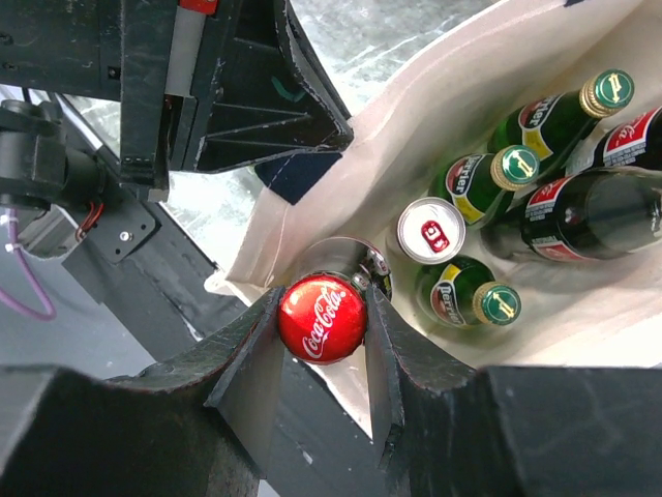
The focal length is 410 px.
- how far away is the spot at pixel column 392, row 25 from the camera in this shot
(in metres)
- 0.454m
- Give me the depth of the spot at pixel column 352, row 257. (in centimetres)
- 19.1cm
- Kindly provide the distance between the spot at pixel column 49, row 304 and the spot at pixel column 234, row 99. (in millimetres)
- 411mm
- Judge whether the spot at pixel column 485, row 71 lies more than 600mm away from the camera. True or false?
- false
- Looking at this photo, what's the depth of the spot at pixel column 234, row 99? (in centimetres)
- 15.0cm
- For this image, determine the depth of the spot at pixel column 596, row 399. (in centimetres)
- 3.4cm
